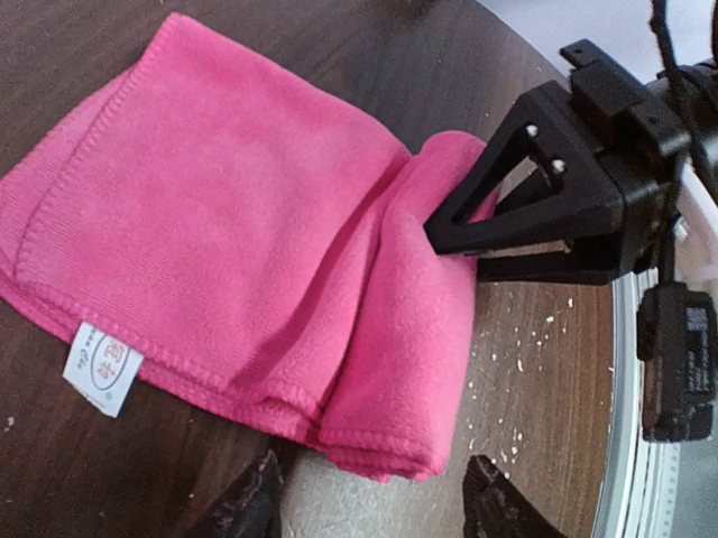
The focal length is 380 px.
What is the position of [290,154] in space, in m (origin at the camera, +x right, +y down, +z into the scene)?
(-0.034, -0.055, 0.156)

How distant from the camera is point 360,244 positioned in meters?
0.148

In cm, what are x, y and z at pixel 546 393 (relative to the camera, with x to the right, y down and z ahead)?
(10.7, 6.8, 20.2)

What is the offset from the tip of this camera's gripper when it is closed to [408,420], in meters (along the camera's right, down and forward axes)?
(0.011, -0.011, 0.014)

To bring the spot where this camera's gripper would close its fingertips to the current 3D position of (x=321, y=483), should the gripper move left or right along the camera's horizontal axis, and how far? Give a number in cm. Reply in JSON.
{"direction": "left", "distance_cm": 1.9}

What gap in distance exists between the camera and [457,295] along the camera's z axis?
141 mm

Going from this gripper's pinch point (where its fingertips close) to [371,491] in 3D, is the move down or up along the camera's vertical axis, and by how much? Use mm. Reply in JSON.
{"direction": "down", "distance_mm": 32}

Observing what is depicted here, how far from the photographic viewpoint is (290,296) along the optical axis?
0.447ft

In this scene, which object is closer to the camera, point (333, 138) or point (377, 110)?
point (333, 138)

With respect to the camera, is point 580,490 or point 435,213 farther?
point 580,490

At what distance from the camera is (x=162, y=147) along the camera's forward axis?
131 millimetres

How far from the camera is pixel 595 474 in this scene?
20.3 centimetres

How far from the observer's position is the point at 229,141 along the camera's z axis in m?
0.146

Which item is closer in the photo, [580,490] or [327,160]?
[327,160]

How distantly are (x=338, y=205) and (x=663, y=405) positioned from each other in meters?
0.143

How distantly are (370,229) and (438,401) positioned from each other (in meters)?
0.074

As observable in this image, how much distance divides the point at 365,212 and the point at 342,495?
0.117 metres

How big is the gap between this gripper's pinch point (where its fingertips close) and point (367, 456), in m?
0.017

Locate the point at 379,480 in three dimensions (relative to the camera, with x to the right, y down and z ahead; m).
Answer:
(0.004, 0.073, 0.124)

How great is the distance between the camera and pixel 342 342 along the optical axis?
130mm

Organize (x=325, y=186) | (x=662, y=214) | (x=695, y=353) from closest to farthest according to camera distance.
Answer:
1. (x=695, y=353)
2. (x=662, y=214)
3. (x=325, y=186)

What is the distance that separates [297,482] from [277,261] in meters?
0.084

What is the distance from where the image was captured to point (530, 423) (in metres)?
0.188

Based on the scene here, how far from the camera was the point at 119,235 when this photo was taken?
0.114 metres

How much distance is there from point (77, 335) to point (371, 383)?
102mm

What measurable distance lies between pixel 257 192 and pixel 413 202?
64 mm

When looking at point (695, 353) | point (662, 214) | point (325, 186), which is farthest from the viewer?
point (325, 186)
